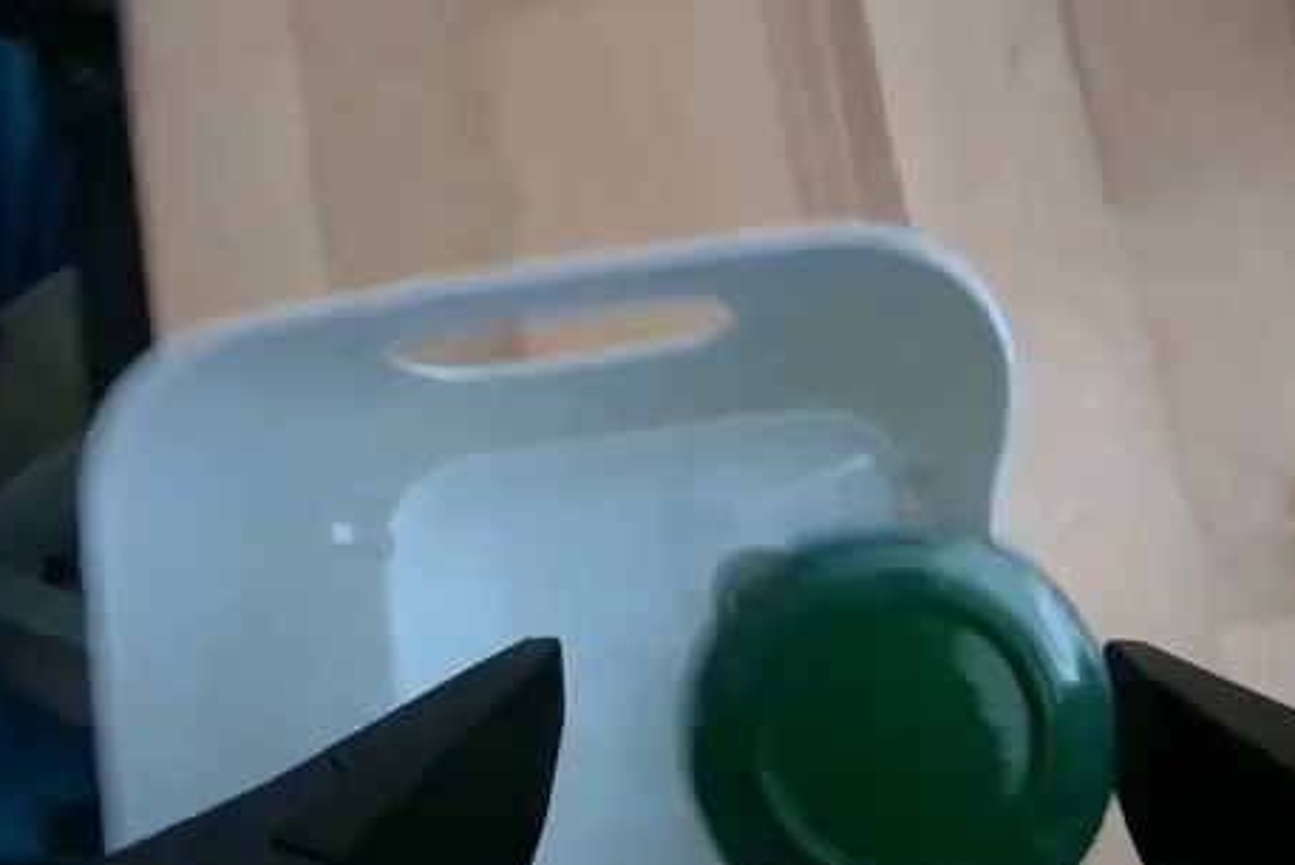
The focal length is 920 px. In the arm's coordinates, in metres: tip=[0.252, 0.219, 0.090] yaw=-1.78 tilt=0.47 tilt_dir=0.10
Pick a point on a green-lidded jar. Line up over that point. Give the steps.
Green-lidded jar: at (899, 727)
Where the gripper would land: (832, 671)
Error right in the picture: about 0.008 m
Error up in the picture: about -0.004 m
Picture right, in the arm's axes = (cos(yaw), sin(yaw)) = (cos(-1.78), sin(-1.78)) = (-0.208, -0.978)
Picture up, in the arm's axes = (-sin(yaw), cos(yaw)) = (0.978, -0.208)
Move = error right * picture right + error up * picture up = 0.008 * (-0.208, -0.978) + (-0.004) * (0.978, -0.208) = (-0.006, -0.007) m
Target = tip + move = (0.252, 0.219) + (-0.006, -0.007) = (0.246, 0.212) m
Length of the move = sqrt((-0.006)^2 + (-0.007)^2) = 0.009 m
Lined up before the move (within 0.02 m)? 0.009 < 0.02, so yes
